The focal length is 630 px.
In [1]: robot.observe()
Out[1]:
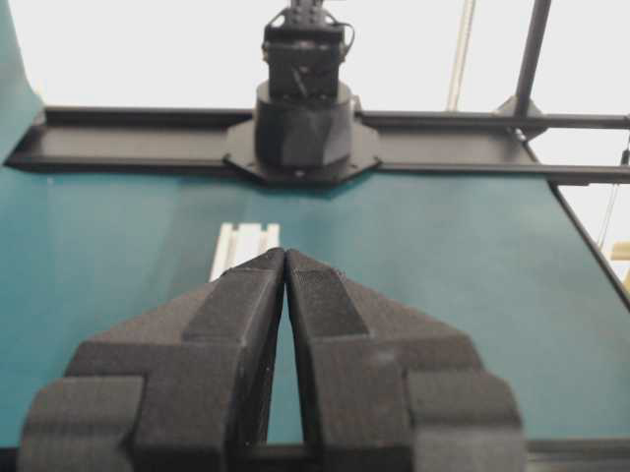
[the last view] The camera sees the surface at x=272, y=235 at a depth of 71.1 cm.
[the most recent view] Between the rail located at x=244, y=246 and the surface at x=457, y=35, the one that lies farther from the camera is the surface at x=457, y=35.
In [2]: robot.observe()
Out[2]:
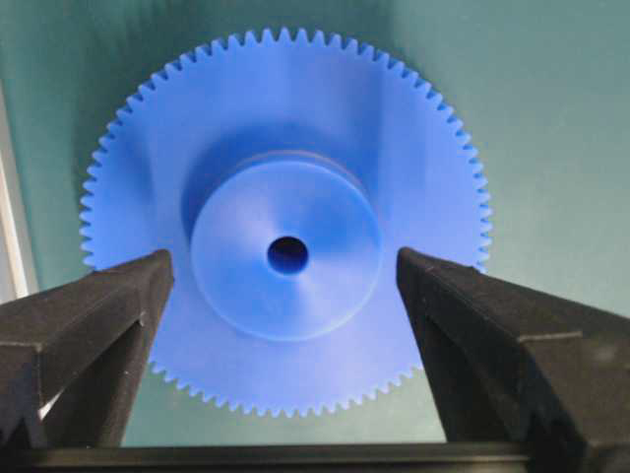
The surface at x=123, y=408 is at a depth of 13.3 cm.
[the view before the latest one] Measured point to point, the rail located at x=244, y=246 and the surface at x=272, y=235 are 3.7 cm apart.
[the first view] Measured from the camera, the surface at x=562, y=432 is 48.5 cm away.
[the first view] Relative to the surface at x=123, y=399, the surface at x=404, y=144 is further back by 85.7 cm.
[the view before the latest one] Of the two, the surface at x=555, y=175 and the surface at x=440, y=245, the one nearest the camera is the surface at x=440, y=245.
